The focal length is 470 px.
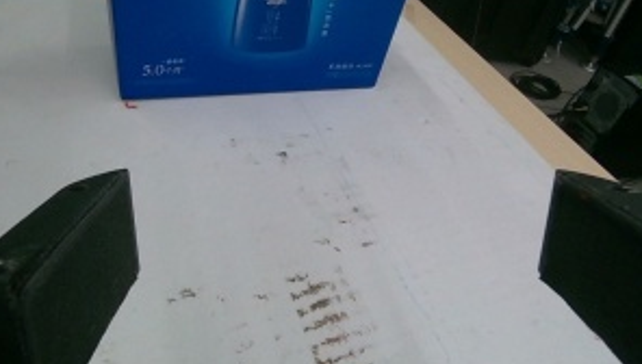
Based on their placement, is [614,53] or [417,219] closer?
[417,219]

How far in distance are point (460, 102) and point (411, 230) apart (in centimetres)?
20.1

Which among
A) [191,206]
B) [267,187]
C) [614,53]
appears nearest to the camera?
[191,206]

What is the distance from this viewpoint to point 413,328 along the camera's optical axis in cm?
29.4

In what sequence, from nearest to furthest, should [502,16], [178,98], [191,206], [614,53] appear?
[191,206]
[178,98]
[502,16]
[614,53]

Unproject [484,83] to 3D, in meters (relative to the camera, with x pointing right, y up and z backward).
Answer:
(0.194, 0.118, -0.569)

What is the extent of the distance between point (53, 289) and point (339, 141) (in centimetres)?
35.3

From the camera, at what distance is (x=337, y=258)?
0.32 m

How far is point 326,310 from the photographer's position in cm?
29.0

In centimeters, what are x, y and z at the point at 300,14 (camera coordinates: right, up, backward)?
(-1.7, 14.1, -38.8)

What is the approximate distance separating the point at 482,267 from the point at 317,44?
23.0 cm

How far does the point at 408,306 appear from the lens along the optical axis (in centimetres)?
30.5

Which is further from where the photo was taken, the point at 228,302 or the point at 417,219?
the point at 417,219

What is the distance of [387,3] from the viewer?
0.41m

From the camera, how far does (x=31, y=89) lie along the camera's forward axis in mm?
378

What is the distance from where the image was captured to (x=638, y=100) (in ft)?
4.61

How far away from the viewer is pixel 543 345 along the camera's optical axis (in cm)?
30.4

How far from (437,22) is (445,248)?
43.7 cm

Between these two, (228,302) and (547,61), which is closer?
(228,302)

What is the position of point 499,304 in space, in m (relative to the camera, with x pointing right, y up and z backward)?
(0.117, -0.081, -0.320)

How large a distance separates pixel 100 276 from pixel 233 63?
0.35 meters

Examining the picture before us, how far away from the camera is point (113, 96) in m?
0.39

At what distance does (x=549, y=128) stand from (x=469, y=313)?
300 mm
